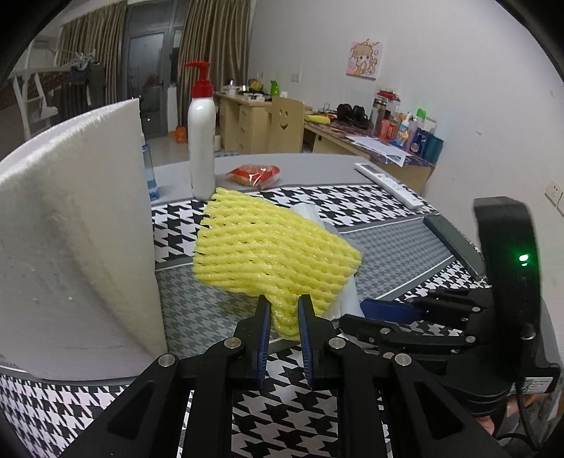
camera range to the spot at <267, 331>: 9.2 cm
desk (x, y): <395, 242>
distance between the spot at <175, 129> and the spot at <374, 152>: 347.1 cm
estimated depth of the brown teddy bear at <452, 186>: Not found
